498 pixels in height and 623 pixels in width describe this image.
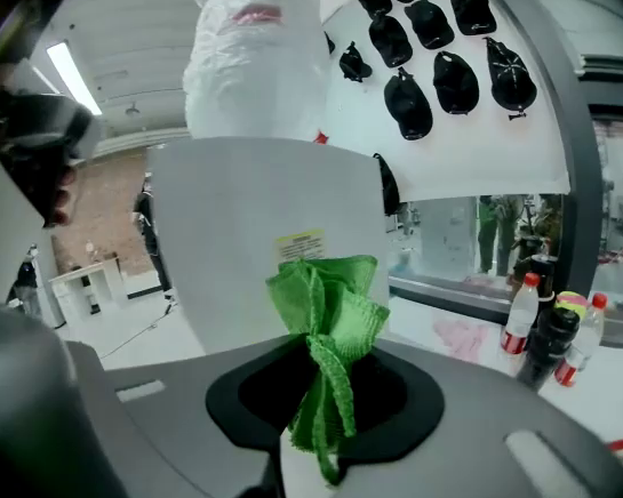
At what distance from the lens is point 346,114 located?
70.4 cm

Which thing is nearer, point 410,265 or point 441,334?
point 441,334

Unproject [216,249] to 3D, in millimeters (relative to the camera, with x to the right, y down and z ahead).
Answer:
(-73, 0, 125)

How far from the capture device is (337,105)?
2.406ft

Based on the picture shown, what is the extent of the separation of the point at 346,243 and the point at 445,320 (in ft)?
1.61

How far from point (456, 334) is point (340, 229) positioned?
480mm

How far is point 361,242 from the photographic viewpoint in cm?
22.0

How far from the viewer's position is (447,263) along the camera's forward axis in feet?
1.85

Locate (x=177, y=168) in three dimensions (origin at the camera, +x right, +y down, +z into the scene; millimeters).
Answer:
(-98, -58, 104)

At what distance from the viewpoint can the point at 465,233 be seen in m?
0.48

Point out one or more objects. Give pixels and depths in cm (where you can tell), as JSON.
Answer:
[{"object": "water dispenser", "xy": [233, 225]}, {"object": "bunched green cloth", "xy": [327, 300], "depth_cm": 9.5}, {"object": "small yellow label", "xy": [298, 245], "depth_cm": 16.7}]

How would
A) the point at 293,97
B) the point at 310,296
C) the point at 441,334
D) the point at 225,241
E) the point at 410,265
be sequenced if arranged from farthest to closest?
1. the point at 410,265
2. the point at 441,334
3. the point at 293,97
4. the point at 225,241
5. the point at 310,296

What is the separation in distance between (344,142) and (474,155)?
1.917ft

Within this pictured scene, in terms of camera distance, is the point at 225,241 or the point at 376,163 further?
the point at 376,163

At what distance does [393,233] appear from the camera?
2.371 feet

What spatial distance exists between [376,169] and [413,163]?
44.4cm

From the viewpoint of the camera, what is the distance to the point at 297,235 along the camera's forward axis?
0.543 ft

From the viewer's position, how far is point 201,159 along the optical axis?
0.370 ft
